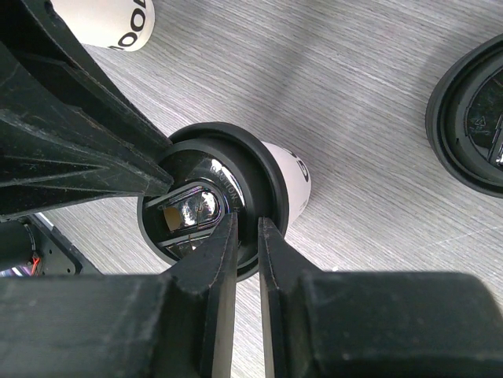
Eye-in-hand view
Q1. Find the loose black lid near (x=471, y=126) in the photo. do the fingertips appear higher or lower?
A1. Lower

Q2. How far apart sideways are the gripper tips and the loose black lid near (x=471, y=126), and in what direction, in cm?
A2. 11.6 cm to the right

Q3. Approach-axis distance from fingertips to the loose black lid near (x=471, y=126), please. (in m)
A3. About 0.044 m

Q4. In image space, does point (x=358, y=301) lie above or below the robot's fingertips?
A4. Below

